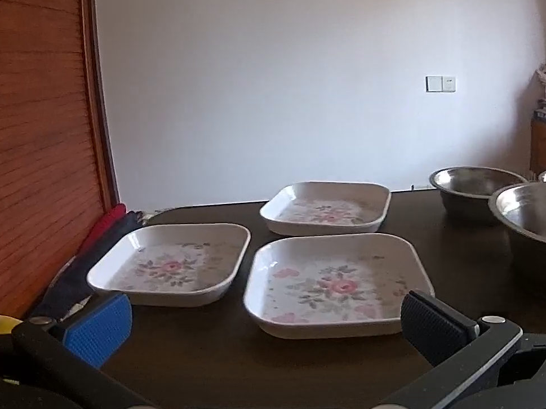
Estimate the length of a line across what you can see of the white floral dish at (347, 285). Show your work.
True span ≈ 14.9 cm
Edges: (245, 291), (429, 281)
Apparent span = √((429 - 245)² + (291 - 281)²) = 184 px
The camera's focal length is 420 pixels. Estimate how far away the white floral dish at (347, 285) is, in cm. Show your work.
Distance from the camera = focal length · true span / apparent span = 420 · 14.9 / 184 = 34.0 cm
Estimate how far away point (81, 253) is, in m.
1.014
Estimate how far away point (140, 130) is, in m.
2.197
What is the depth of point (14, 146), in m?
0.817
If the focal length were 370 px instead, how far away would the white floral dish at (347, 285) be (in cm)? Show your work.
Distance from the camera = focal length · true span / apparent span = 370 · 14.9 / 184 = 30.0 cm
